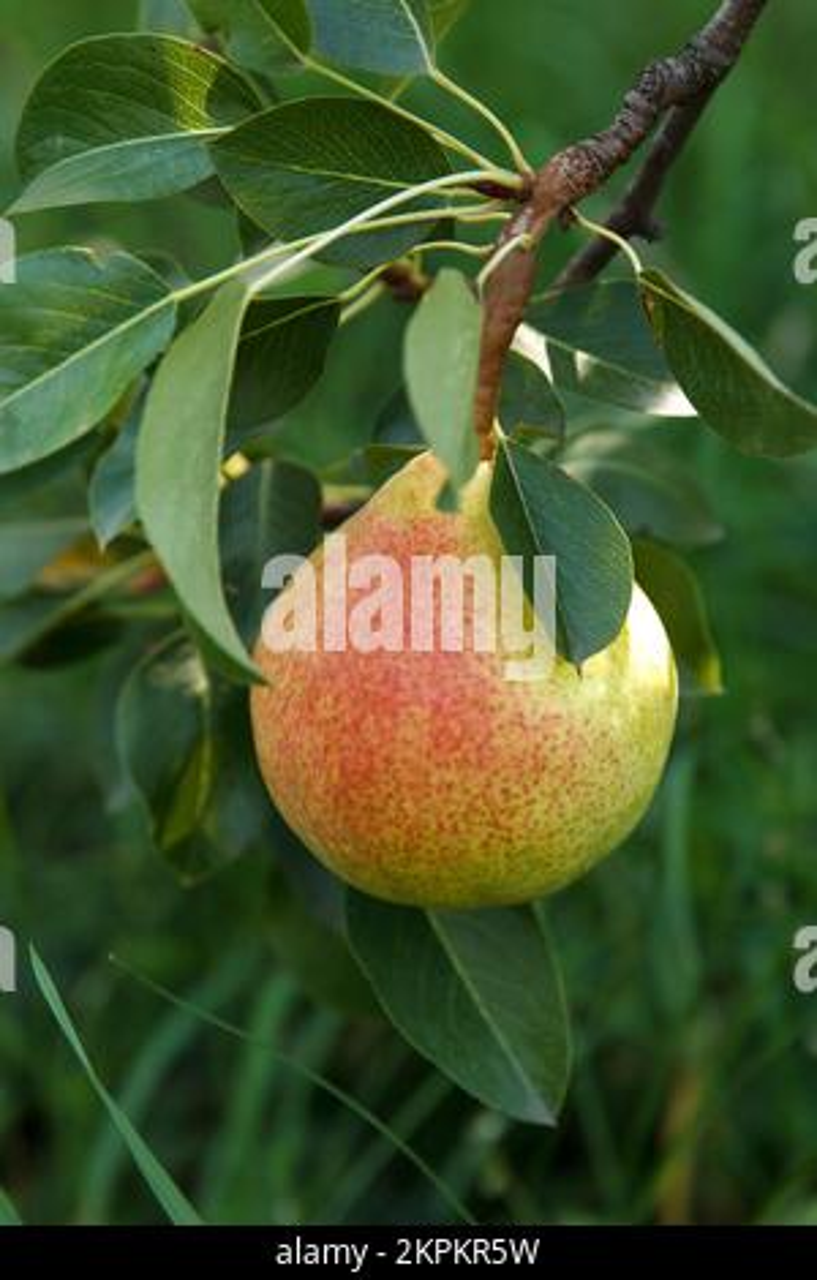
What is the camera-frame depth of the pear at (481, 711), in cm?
86.7
